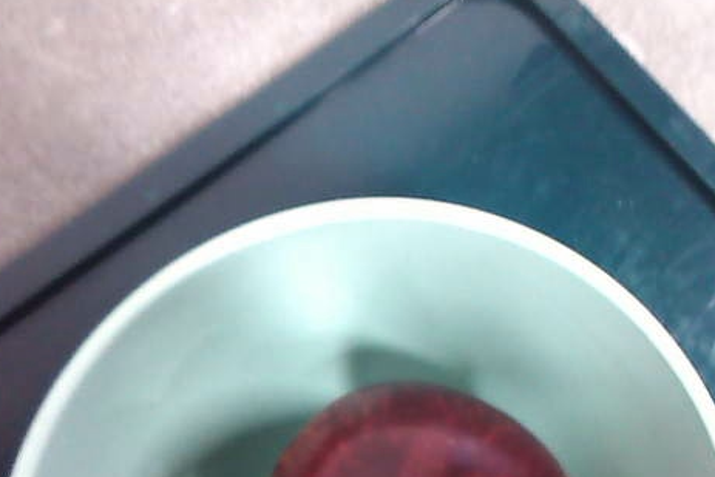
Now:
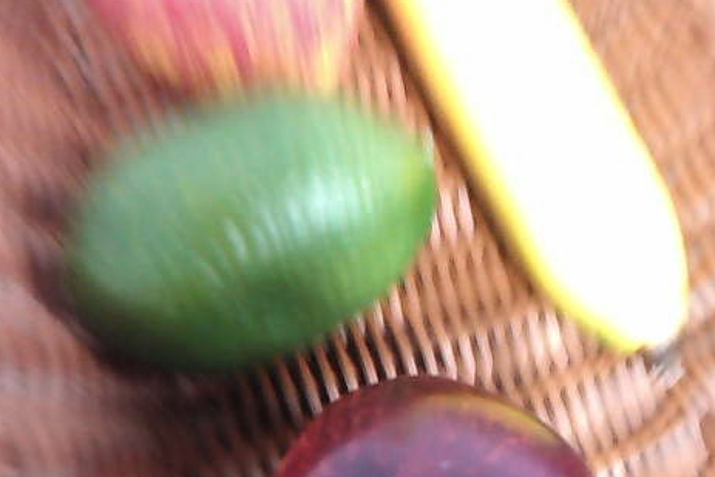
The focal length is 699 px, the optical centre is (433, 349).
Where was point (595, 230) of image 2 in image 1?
out of view
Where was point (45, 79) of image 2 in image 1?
out of view
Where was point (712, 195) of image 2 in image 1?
out of view
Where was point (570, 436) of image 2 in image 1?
out of view
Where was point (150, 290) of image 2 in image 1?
out of view
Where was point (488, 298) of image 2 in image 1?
out of view
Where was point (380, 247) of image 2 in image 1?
out of view
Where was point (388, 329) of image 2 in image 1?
out of view
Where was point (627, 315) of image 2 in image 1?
out of view
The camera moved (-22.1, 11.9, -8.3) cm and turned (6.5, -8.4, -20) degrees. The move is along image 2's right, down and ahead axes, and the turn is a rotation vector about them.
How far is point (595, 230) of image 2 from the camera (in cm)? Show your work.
In image 1: out of view, so can't triangulate
Depth by eye ≈ 16.3 cm
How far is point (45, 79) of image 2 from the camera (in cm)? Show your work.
In image 1: out of view, so can't triangulate
Depth by eye ≈ 18.7 cm
